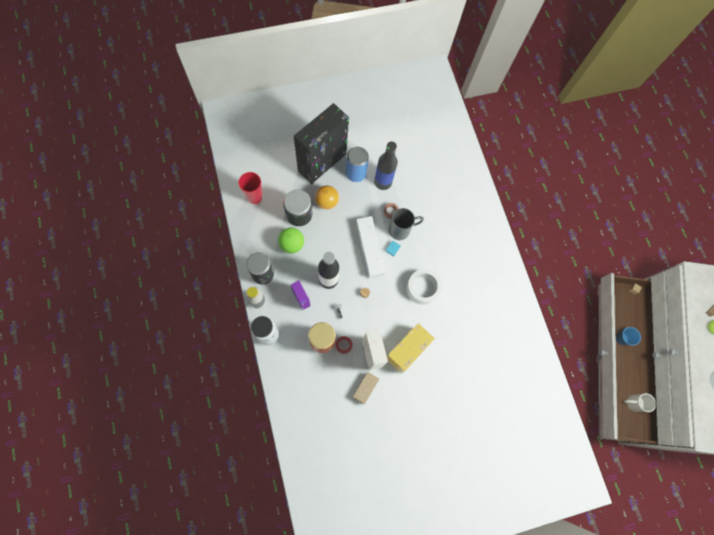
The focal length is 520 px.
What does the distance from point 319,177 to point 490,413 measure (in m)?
0.887

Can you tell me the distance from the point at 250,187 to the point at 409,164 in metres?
0.518

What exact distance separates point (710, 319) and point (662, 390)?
1.114 ft

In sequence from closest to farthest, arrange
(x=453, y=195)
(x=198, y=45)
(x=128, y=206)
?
(x=198, y=45) < (x=453, y=195) < (x=128, y=206)

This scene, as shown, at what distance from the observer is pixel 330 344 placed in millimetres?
1405

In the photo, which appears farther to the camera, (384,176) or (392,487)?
(384,176)

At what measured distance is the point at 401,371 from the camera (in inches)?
57.92

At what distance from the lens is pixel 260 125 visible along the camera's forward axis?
170.2 cm

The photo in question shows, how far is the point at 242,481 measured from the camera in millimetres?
2251

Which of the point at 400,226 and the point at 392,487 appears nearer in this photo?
the point at 392,487

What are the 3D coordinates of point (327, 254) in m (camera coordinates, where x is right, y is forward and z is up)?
(-0.076, 1.347, 0.034)

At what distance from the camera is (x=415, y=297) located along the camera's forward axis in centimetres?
151.7

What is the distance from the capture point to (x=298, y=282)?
1471mm

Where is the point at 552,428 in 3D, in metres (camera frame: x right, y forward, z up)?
(0.559, 1.480, -0.462)

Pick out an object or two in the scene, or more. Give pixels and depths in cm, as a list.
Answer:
- can (357, 164): 154.7 cm
- box (366, 388): 145.1 cm
- bottle (386, 167): 151.7 cm

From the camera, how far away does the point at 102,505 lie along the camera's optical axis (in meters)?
2.196

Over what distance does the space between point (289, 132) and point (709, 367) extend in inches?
70.68

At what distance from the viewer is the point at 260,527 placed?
7.234ft
